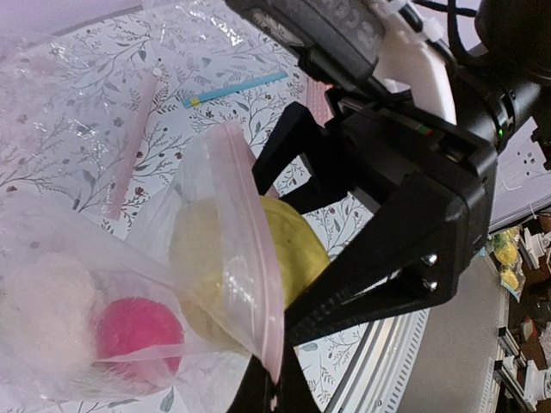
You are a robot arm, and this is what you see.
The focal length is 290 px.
Q: Give the depth of the spot at pixel 39,83 relative to the camera. (in inches) Roughly is fine.
A: 12 inches
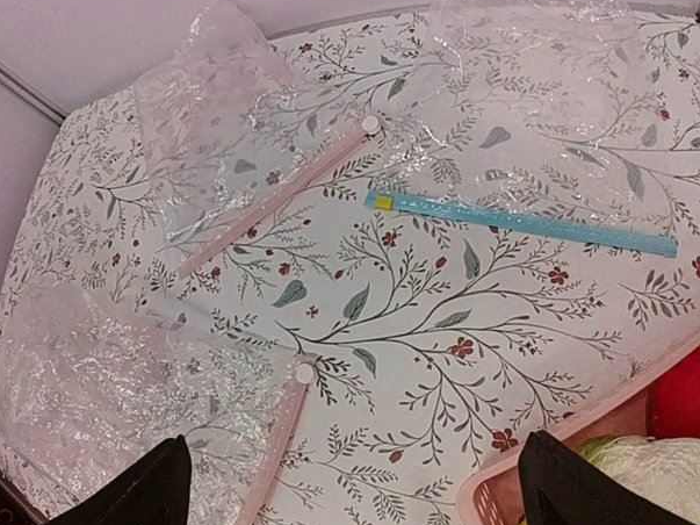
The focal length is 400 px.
Q: Give the depth of the spot at pixel 210,7 relative to the camera. (in inches) Roughly is fine.
A: 17 inches
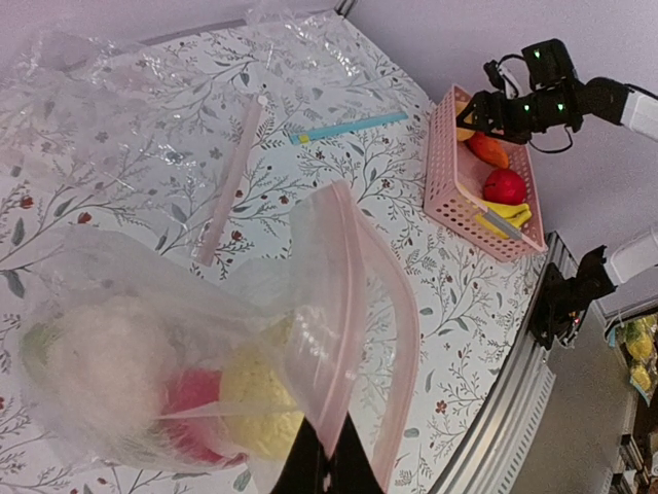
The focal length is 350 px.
Q: Give the depth of the spot at pixel 199,282 relative to the camera. (in inches) Roughly is fine.
A: 13 inches
